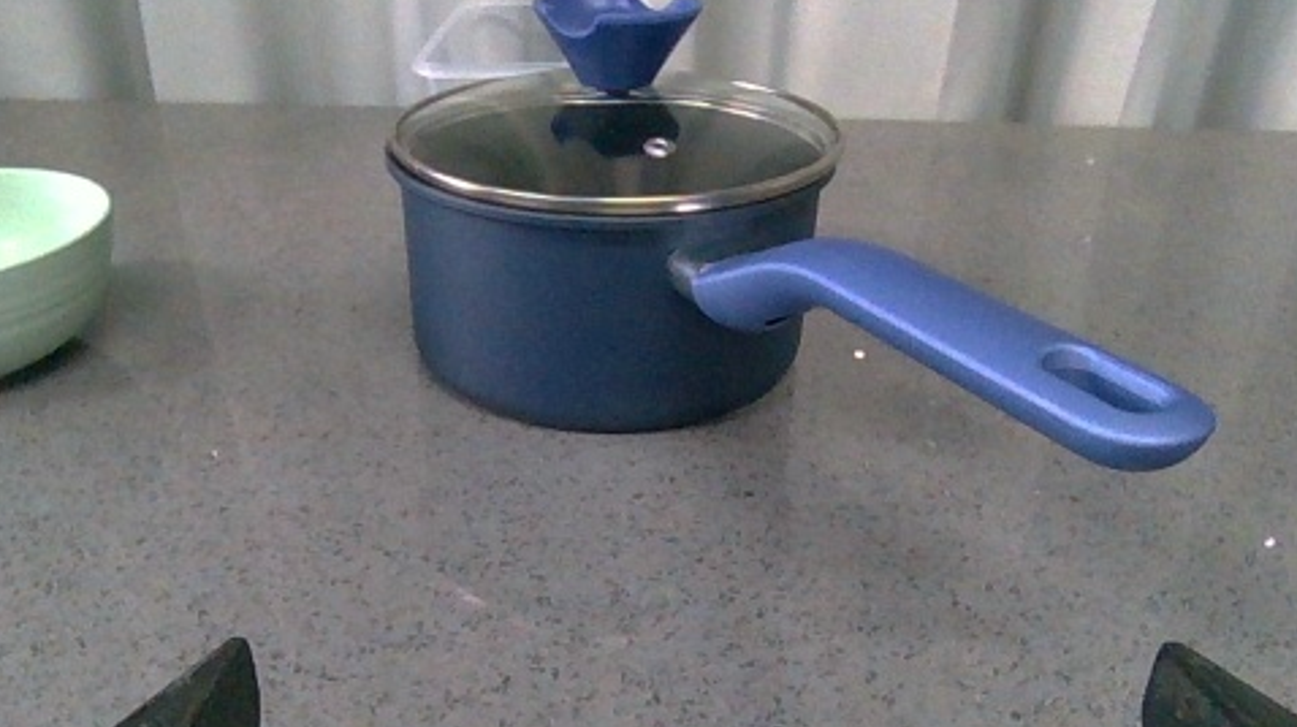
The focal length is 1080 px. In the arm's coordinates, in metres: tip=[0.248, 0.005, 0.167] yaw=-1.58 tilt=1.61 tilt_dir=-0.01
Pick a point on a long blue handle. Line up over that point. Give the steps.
Long blue handle: at (948, 337)
Going straight down, the gripper lands: below the image
Error right in the image ~ 0.074 m
Error up in the image ~ 0.157 m
Image right, in the arm's axes = (cos(yaw), sin(yaw)) = (cos(-1.58), sin(-1.58)) = (-0.009, -1.000)
Image up, in the arm's axes = (-sin(yaw), cos(yaw)) = (1.000, -0.009)
Move = error right * image right + error up * image up = 0.074 * (-0.009, -1.000) + 0.157 * (1.000, -0.009) = (0.156, -0.075) m
Goal = tip + move = (0.248, 0.005) + (0.156, -0.075) = (0.404, -0.070) m
Length of the move = sqrt(0.156**2 + (-0.075)**2) = 0.173 m
Lined up to begin with (within 0.02 m)? 0.173 >= 0.02, so no
